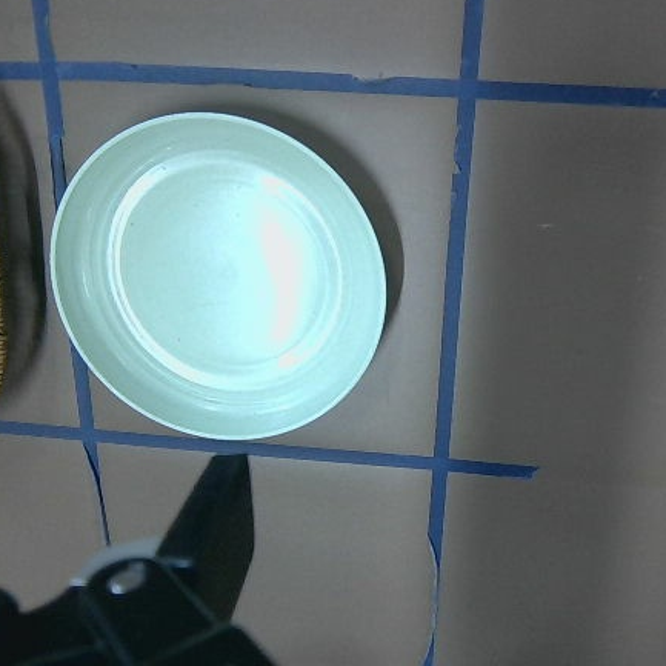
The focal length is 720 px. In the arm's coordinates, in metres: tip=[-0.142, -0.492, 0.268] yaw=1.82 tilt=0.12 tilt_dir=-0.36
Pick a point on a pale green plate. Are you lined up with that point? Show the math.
Pale green plate: at (219, 276)
Where the gripper would land: (474, 221)
Gap right in the picture: about -0.153 m
Gap up in the picture: about -0.031 m
Picture right, in the arm's axes = (cos(yaw), sin(yaw)) = (cos(1.82), sin(1.82)) = (-0.247, 0.969)
Picture up, in the arm's axes = (-sin(yaw), cos(yaw)) = (-0.969, -0.247)
Move = gap right * picture right + gap up * picture up = -0.153 * (-0.247, 0.969) + (-0.031) * (-0.969, -0.247) = (0.068, -0.141) m
Goal = tip + move = (-0.142, -0.492) + (0.068, -0.141) = (-0.074, -0.633) m
Distance to move = sqrt(0.068^2 + (-0.141)^2) = 0.157 m
Lined up (within 0.02 m)? 0.157 >= 0.02, so no
